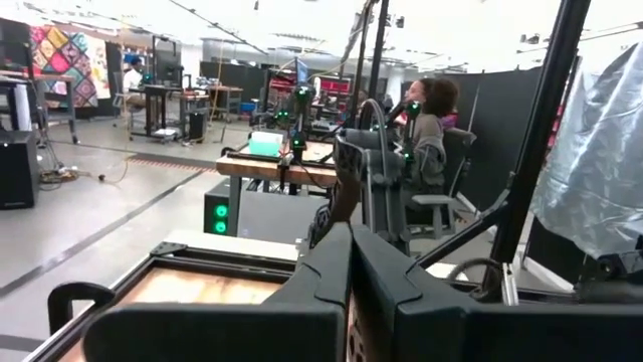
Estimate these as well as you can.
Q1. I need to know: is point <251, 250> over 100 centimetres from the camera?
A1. No.

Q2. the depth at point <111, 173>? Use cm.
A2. 374.1 centimetres.

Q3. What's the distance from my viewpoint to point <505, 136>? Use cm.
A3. 317.7 centimetres.

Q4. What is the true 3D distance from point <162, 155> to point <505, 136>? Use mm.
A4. 4455 millimetres.

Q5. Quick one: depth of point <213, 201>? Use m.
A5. 2.178 metres.

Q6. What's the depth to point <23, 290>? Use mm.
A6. 1810 millimetres.

